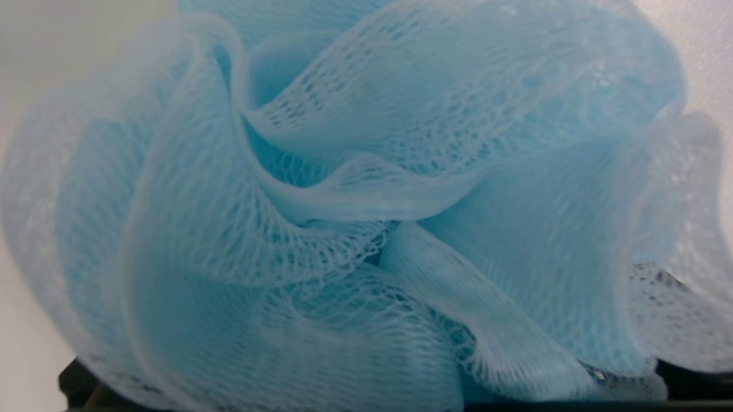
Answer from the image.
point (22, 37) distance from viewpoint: 12 cm
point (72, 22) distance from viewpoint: 12 cm
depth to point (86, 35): 12 cm
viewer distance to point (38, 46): 12 cm
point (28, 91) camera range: 13 cm
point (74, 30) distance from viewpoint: 12 cm
